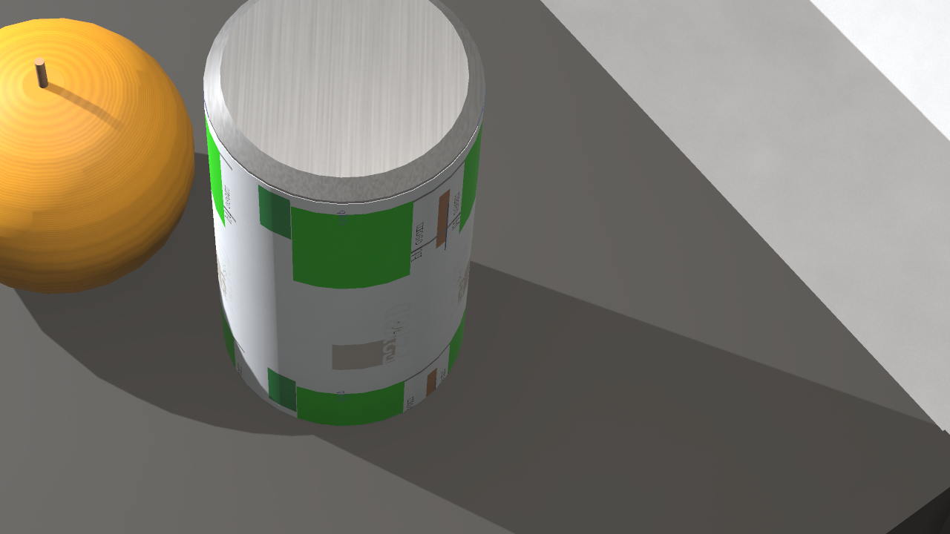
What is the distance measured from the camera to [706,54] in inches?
40.75

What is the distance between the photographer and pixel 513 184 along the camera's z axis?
71.1 cm

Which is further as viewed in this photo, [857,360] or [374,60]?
[857,360]

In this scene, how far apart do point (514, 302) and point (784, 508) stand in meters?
0.094

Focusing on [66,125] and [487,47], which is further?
[487,47]

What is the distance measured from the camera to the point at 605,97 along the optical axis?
72.8cm

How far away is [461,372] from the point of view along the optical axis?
68.0cm

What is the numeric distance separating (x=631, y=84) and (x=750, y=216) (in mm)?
77

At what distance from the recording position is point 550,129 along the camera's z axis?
72.2 cm

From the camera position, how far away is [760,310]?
0.694m

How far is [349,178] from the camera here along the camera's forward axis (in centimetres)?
56.6

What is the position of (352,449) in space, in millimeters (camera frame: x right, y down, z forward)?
(-33, 49, 666)

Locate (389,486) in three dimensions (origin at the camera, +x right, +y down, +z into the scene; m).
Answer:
(-0.023, 0.058, 0.661)

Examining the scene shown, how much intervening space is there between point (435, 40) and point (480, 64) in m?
0.012

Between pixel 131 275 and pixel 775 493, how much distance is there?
0.612 feet

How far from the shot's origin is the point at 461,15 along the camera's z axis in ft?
2.430

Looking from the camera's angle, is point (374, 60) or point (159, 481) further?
point (159, 481)

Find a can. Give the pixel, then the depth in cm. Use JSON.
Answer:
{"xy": [344, 199], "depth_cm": 56.7}
